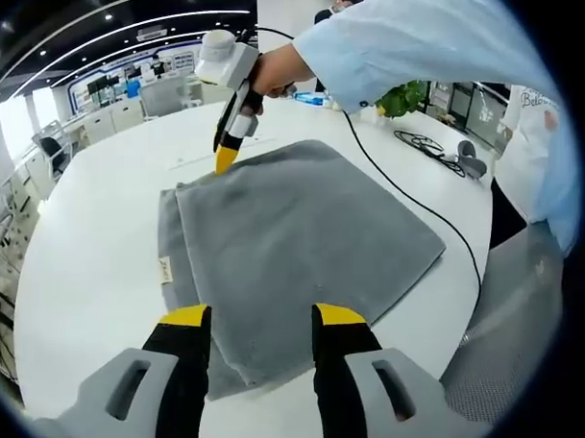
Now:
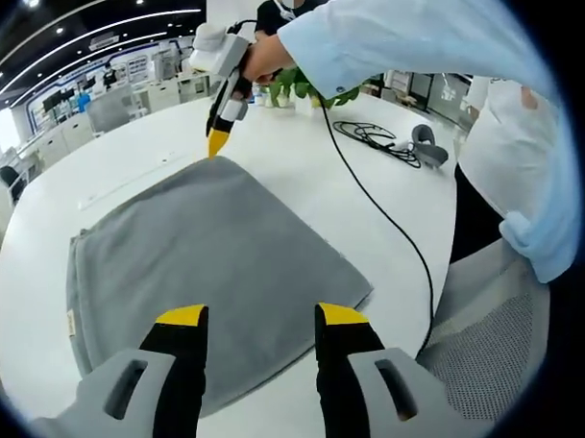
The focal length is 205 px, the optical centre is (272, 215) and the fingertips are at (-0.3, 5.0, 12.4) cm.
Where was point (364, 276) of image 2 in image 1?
[439, 239]
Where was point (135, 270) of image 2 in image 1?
[256, 221]
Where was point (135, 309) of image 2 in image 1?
[255, 259]
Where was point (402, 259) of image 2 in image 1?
[456, 240]
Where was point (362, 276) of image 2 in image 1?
[439, 238]
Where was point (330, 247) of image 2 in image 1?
[415, 217]
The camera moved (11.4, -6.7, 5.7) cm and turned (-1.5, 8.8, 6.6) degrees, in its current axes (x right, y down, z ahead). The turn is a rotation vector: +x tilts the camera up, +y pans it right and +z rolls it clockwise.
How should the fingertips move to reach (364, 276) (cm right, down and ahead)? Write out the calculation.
Same point in image 1: (439, 239)
Lens distortion: too large to triangulate
Estimated depth ≈ 21.7 cm
Right of the camera ≈ 10.8 cm
Down from the camera ≈ 7.3 cm
Offset = (right, down, depth) - fingertips = (10.8, 7.3, 21.7) - (-0.3, 5.0, 12.4) = (11.1, 2.3, 9.3) cm
Between the fingers? no
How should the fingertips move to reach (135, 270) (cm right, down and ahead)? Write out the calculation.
Same point in image 1: (256, 221)
Lens distortion: too large to triangulate
Estimated depth ≈ 22.1 cm
Right of the camera ≈ -18.2 cm
Down from the camera ≈ 7.3 cm
Offset = (right, down, depth) - fingertips = (-18.2, 7.3, 22.1) - (-0.3, 5.0, 12.4) = (-17.9, 2.3, 9.7) cm
Between the fingers? no
